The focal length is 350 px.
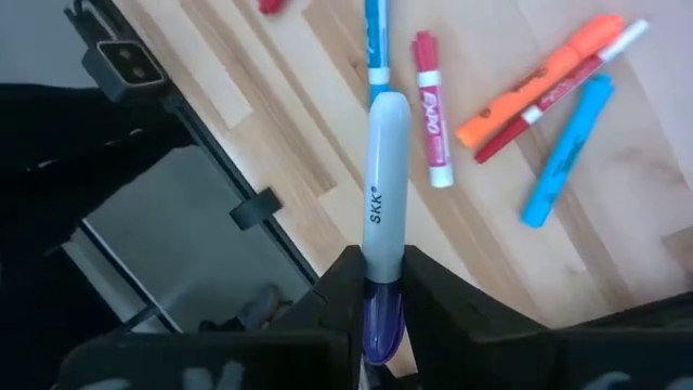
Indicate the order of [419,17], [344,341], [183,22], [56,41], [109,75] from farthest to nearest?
[56,41] → [183,22] → [109,75] → [419,17] → [344,341]

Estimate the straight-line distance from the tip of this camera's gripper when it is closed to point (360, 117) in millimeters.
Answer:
213

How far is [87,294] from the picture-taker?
181.8cm

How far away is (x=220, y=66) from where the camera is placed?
318 mm

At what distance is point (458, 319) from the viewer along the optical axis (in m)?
0.063

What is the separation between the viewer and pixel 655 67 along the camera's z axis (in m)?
0.239

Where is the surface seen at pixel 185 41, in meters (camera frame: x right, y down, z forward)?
(-0.148, -0.141, 0.317)

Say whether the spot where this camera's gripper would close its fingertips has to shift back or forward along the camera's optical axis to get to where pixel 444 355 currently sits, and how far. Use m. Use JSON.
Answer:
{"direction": "back", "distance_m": 0.041}

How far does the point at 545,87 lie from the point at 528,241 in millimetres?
132

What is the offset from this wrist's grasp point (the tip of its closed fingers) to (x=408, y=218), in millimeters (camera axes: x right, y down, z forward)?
(46, 1, 218)

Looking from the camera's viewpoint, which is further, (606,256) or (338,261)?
(606,256)

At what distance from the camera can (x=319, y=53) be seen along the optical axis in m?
0.292

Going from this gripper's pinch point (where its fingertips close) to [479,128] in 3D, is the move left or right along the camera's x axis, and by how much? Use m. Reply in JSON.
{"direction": "right", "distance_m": 0.090}

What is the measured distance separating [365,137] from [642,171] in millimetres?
216

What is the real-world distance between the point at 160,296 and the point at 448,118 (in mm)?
1898

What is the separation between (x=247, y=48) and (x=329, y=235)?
19.0 centimetres

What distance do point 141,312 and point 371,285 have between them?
214.5 cm

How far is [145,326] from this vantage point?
6.025 ft

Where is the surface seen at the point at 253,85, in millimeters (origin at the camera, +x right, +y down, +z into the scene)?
(-85, -101, 317)

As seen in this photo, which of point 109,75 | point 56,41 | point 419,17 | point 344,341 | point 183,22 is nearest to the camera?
point 344,341

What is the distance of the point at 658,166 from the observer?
26.1cm

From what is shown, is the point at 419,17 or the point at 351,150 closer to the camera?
the point at 419,17

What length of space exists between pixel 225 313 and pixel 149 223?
554mm

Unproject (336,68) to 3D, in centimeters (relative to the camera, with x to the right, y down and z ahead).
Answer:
(-1.0, -10.7, 29.3)

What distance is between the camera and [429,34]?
0.855 feet

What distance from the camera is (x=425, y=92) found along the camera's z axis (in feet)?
0.880
